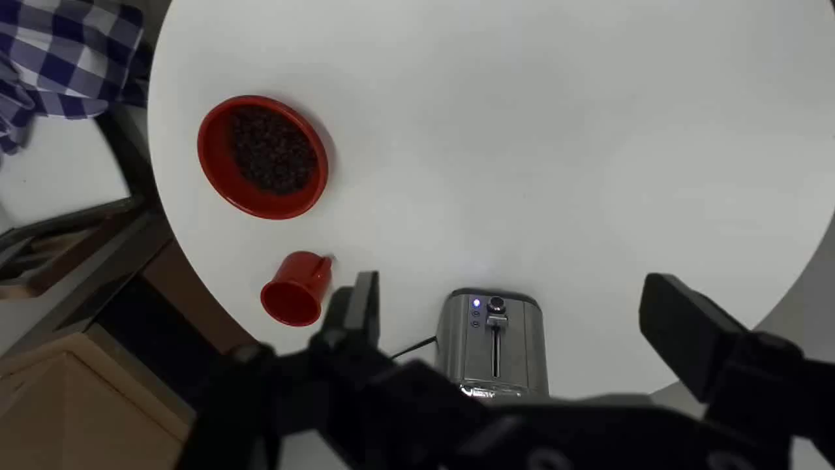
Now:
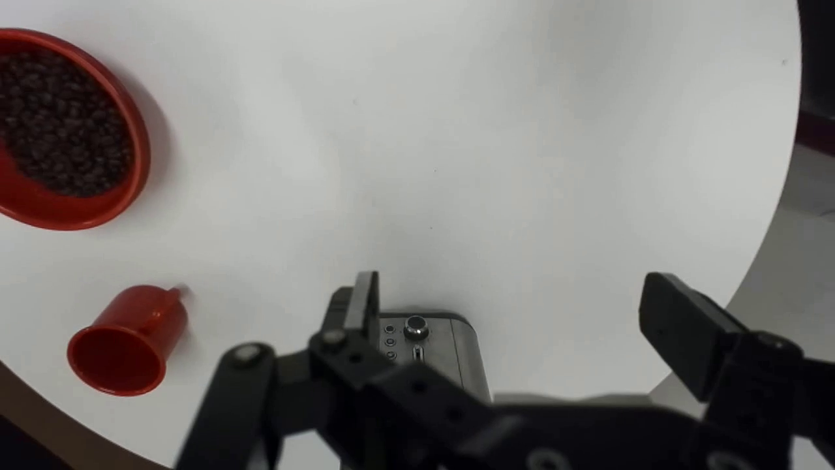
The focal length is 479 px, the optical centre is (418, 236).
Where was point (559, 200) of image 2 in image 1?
[620, 223]
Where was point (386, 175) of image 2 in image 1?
[486, 195]
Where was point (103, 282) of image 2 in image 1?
[282, 249]
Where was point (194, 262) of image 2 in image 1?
[343, 241]
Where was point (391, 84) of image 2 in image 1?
[497, 134]
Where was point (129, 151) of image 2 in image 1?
[312, 169]
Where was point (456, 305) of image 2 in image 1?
[530, 291]
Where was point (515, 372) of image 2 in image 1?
[571, 344]
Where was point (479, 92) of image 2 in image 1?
[563, 143]
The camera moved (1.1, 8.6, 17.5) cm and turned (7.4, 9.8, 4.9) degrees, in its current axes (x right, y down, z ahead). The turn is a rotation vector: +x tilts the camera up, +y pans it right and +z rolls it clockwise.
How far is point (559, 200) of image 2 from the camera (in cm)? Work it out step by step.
Same point in image 1: (620, 223)
Lens distortion: small
With the camera's turn undone = (620, 223) rotated by (-7.4, -9.8, -4.9) degrees = (530, 271)
Parallax in y = 271 - 200 = 71 px
Pixels from centre = 271 - 236 = 35 px
Depth = (focal length · move down - pixels from centre · move ahead) / parallax = (479 · 8.6 - 35 · 17.5) / 71 = (4119.4 - 612.5) / 71 = 3506.9 / 71 = 49.4 cm
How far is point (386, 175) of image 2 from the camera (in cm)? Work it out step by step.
Same point in image 1: (486, 195)
Lens distortion: small
With the camera's turn undone = (486, 195) rotated by (-7.4, -9.8, -4.9) degrees = (402, 255)
Parallax in y = 255 - 175 = 80 px
Pixels from centre = 255 - 236 = 19 px
Depth = (focal length · move down - pixels from centre · move ahead) / parallax = (479 · 8.6 - 19 · 17.5) / 80 = (4119.4 - 332.5) / 80 = 3786.9 / 80 = 47.3 cm
